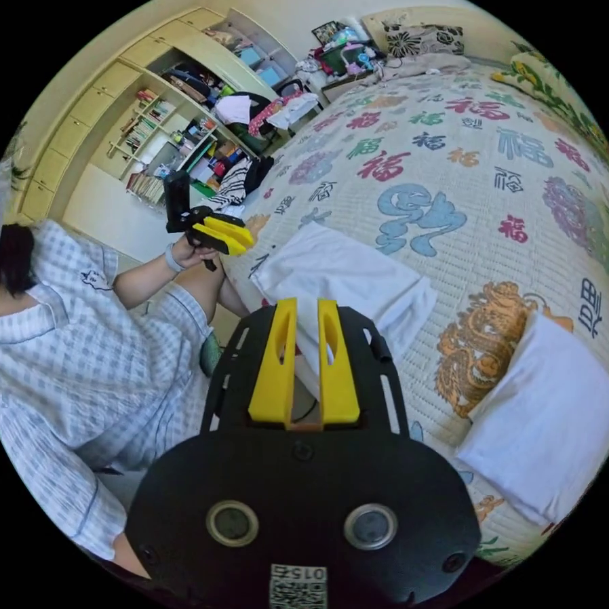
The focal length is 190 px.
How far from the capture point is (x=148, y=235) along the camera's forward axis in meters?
1.915

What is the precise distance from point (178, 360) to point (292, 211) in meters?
0.396

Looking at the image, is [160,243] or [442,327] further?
[160,243]

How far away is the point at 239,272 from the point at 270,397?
0.433 metres

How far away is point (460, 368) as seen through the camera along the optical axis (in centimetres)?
14.3

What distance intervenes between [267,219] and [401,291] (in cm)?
40.5

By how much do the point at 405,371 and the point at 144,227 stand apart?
9.502 feet

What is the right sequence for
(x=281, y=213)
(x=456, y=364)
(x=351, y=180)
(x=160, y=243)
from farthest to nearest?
(x=160, y=243) → (x=281, y=213) → (x=351, y=180) → (x=456, y=364)

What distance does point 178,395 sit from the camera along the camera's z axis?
0.879 feet

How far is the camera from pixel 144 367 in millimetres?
242

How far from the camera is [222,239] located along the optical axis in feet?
0.801

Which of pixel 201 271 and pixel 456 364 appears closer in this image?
pixel 456 364

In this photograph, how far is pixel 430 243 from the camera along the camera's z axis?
0.203 metres

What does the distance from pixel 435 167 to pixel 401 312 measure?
263mm

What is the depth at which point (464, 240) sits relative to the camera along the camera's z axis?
176mm

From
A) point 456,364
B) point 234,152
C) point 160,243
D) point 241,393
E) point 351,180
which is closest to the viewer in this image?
point 241,393

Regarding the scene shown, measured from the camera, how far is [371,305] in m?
0.215

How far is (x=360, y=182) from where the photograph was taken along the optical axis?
12.39 inches

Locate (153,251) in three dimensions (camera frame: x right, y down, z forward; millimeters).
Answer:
(-2049, -713, 2073)

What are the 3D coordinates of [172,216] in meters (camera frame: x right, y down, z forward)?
(-0.234, -0.155, 0.272)

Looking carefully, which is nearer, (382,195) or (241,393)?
(241,393)

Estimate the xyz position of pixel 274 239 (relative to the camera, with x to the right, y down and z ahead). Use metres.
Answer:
(-0.069, -0.146, 0.415)

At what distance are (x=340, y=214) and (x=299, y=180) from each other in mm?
243
